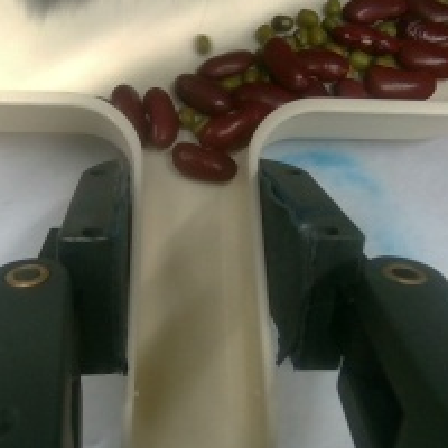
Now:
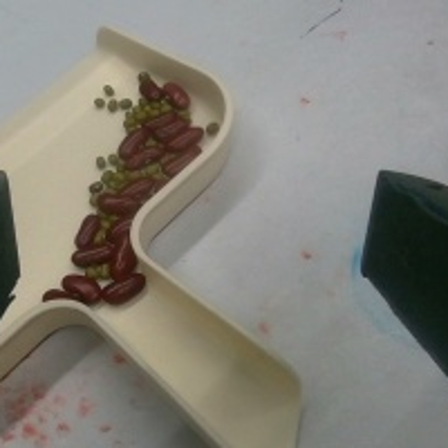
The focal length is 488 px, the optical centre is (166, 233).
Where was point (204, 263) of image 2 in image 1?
[35, 207]
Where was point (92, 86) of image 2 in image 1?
out of view
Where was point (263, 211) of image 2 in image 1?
hidden
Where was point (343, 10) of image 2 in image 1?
out of view
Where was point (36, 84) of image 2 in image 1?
out of view
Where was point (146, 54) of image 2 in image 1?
out of view
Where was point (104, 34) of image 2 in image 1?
out of view
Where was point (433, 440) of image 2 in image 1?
out of view
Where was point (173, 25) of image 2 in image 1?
out of view
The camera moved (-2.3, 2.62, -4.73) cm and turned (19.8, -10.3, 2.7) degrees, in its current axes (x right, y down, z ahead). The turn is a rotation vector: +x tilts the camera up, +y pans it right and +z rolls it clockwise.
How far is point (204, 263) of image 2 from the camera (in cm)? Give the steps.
Match in image 1: (35, 207)
Lens distortion: small
Without the rotation = (35, 207) rotated by (-19.8, 10.3, -2.7) degrees = (126, 383)
Shift in y = 383 − 263 = 120 px
Pixels from centre = 383 − 233 = 150 px
Depth = (focal length × move down − pixels from centre × move ahead) / shift = (488 × 2.62 − 150 × (-4.73)) / 120 = (1278.56 − (-709.5)) / 120 = 1988.06 / 120 = 16.6 cm
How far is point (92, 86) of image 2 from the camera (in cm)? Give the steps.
Match in image 1: out of view, so can't triangulate
Estimated depth ≈ 22.8 cm
